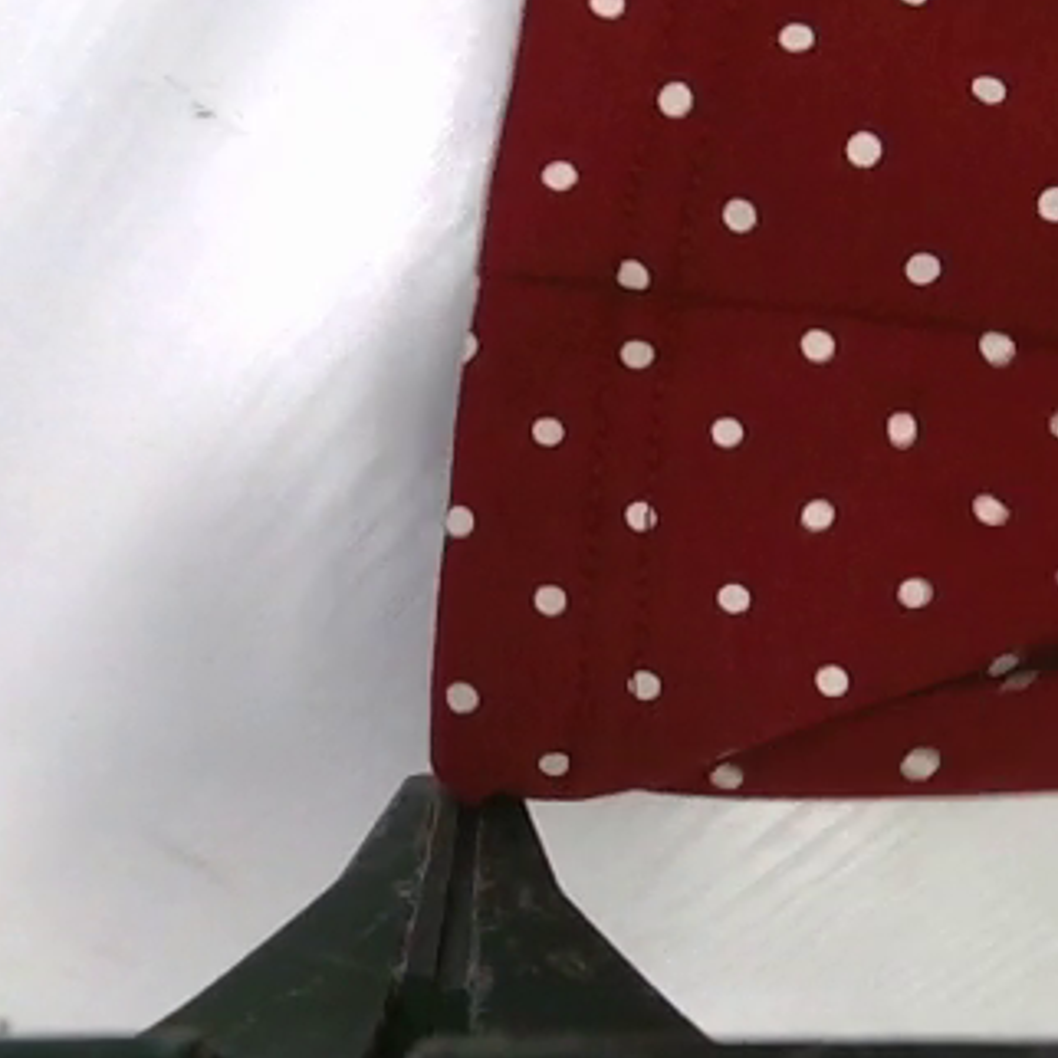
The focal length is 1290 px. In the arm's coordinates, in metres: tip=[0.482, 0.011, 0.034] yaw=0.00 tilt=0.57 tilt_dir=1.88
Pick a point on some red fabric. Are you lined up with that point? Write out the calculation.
Red fabric: at (977, 537)
Where the gripper would land: (485, 763)
Gap right in the picture ≈ 0.055 m
Gap up in the picture ≈ 0.032 m
Picture right, in the arm's axes = (cos(yaw), sin(yaw)) = (cos(0.00), sin(0.00)) = (1.000, 0.000)
Picture up, in the arm's axes = (-sin(yaw), cos(yaw)) = (0.000, 1.000)
Move = gap right × picture right + gap up × picture up = 0.055 × (1.000, 0.000) + 0.032 × (0.000, 1.000) = (0.055, 0.032) m
Target = tip + move = (0.482, 0.011) + (0.055, 0.032) = (0.537, 0.043) m
Distance to move = √(0.055² + 0.032²) = 0.064 m
Lined up (within 0.02 m)? 0.064 ≥ 0.02, so no
